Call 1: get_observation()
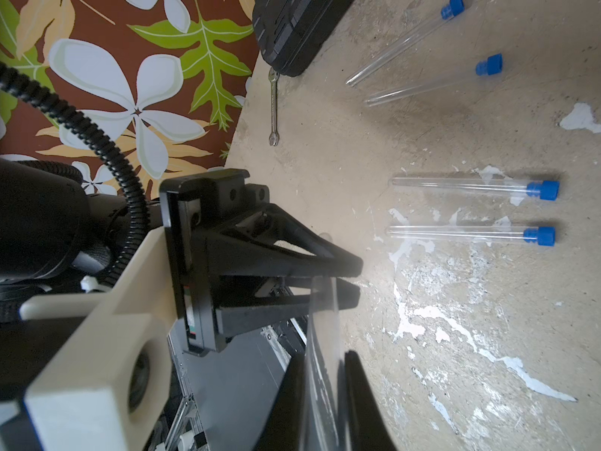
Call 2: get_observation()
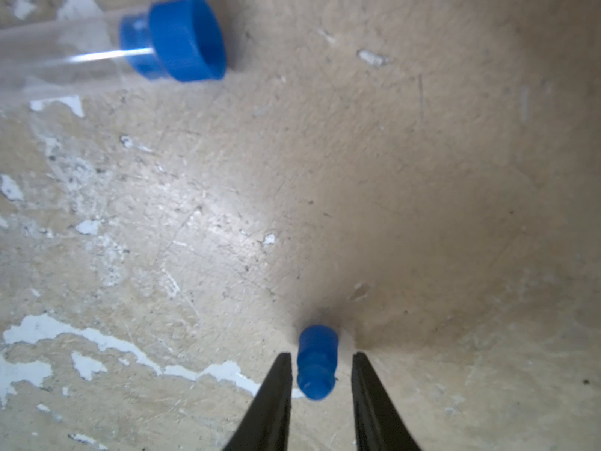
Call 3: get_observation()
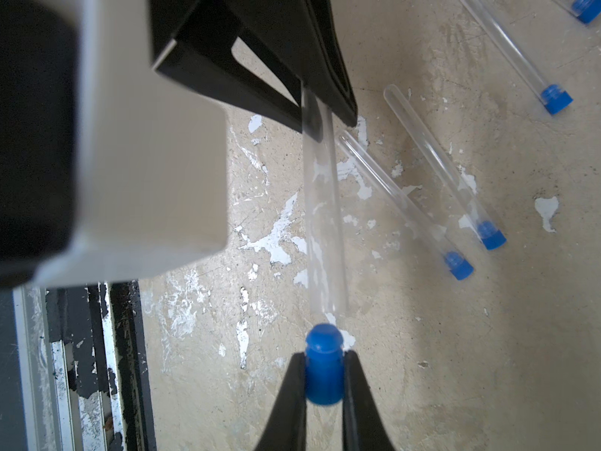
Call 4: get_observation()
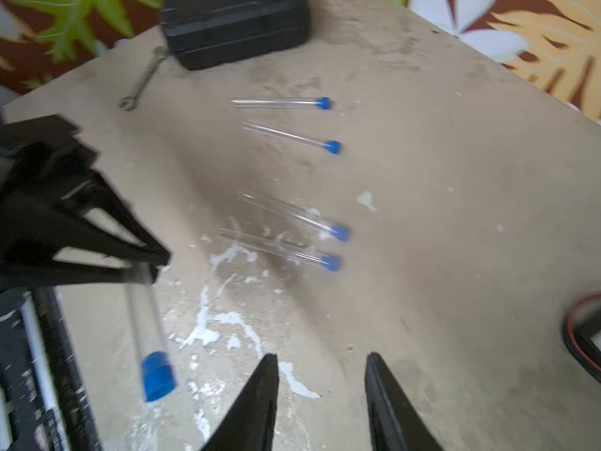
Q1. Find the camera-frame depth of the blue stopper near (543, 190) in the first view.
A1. approx. 20.0 cm

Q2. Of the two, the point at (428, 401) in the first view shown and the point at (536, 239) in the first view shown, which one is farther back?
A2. the point at (428, 401) in the first view shown

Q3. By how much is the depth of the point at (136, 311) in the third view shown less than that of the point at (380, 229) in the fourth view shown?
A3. 6.1 cm

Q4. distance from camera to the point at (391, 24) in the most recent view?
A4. approx. 45.6 cm

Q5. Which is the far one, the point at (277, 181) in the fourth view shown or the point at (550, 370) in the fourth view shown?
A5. the point at (277, 181) in the fourth view shown

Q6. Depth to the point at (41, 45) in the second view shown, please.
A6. approx. 7.6 cm

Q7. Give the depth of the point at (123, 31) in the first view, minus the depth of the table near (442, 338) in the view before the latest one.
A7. 26.7 cm

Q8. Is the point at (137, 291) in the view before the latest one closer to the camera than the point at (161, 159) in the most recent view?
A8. yes

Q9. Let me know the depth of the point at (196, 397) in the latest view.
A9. approx. 27.4 cm

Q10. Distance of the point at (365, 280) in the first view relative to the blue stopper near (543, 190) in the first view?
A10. approx. 21.3 cm

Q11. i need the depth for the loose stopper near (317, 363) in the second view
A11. approx. 9.1 cm

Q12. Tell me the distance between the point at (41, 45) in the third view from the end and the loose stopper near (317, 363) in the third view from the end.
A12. approx. 12.2 cm

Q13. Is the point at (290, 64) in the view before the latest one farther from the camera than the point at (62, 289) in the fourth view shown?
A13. no

